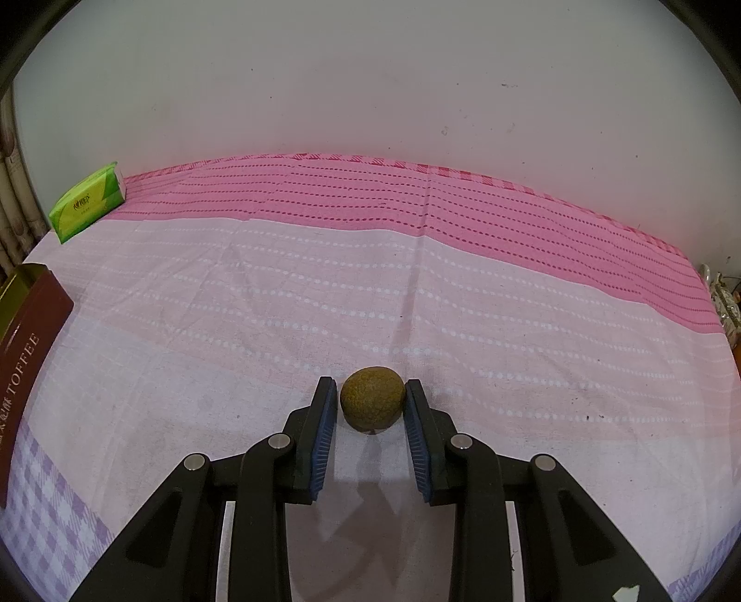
width across the round brownish-green kiwi-like fruit - 25 mm
